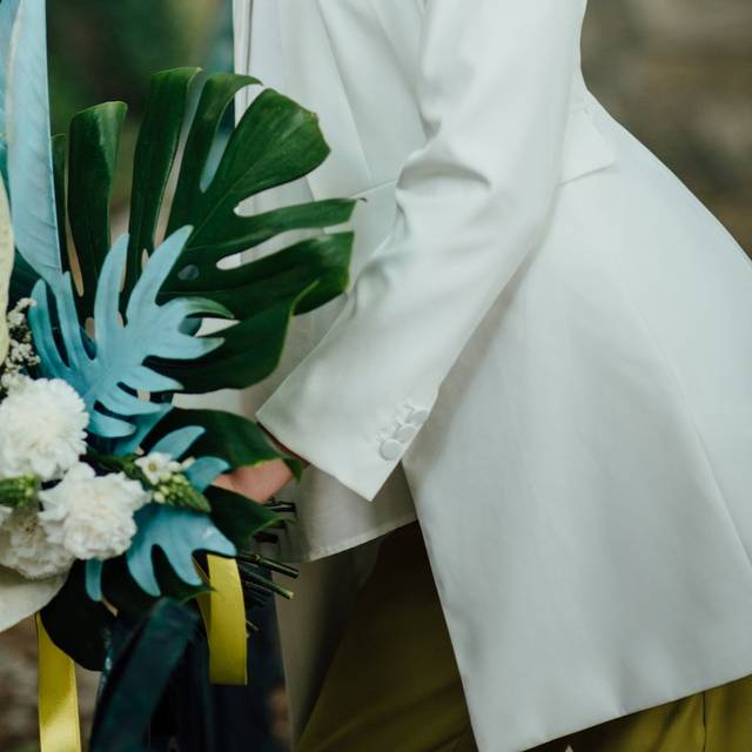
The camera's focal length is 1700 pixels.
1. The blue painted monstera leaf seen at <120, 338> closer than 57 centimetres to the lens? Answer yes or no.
no
